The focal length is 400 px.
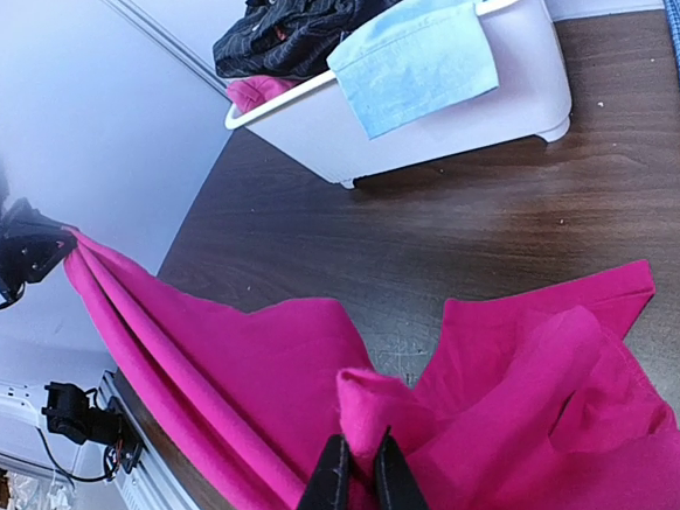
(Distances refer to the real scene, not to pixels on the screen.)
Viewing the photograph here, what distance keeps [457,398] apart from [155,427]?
483 millimetres

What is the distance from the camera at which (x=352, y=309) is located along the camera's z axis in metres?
0.394

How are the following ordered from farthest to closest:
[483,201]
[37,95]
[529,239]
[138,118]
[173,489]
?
[138,118]
[37,95]
[173,489]
[483,201]
[529,239]

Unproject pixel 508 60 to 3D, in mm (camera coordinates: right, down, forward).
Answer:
(121, -141, 244)

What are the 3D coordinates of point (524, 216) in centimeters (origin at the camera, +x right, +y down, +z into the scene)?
(15.8, -3.3, 31.6)

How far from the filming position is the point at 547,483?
189 millimetres

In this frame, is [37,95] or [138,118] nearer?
[37,95]

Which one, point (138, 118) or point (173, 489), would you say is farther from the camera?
point (138, 118)

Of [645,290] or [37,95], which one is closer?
[645,290]

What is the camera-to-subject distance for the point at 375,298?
38.2 cm

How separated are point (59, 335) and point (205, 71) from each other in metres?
0.689

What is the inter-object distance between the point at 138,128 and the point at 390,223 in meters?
0.660

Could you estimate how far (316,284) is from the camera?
0.448 m

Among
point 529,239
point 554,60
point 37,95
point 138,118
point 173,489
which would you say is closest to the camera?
point 554,60

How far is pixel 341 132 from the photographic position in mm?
373

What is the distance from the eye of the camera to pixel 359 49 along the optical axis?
0.809ft

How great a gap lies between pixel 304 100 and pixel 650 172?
304 millimetres

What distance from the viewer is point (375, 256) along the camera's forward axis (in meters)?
0.407

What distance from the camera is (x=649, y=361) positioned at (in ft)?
0.659

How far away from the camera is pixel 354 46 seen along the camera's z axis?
249mm

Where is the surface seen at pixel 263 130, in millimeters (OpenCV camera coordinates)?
(-79, -128, 389)

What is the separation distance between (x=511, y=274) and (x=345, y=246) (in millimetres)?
197

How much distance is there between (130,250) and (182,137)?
287 millimetres
